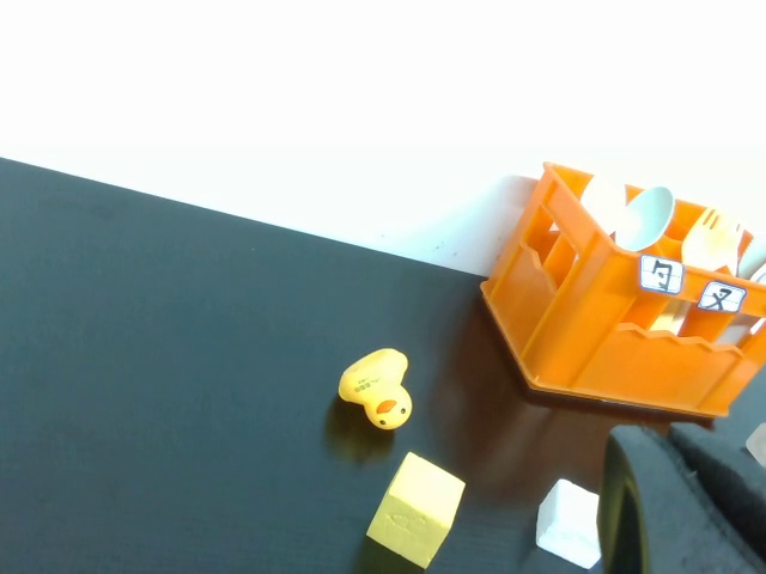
Query: Would a 80 mm slot accommodate the yellow cube at [413, 519] widthwise? True or false?
Result: True
Query: Find the distance between the fork at [711, 244] and the camera. Answer in millimetres.
Result: The estimated depth of the fork at [711, 244] from the camera is 620 mm.
